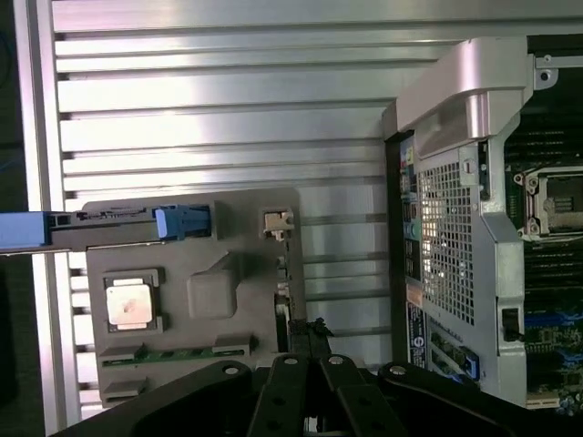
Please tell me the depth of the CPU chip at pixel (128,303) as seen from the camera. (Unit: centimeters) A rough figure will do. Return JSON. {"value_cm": 35}
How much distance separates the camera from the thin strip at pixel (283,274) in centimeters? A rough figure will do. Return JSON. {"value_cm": 29}
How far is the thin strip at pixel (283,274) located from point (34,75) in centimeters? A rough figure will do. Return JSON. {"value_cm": 33}
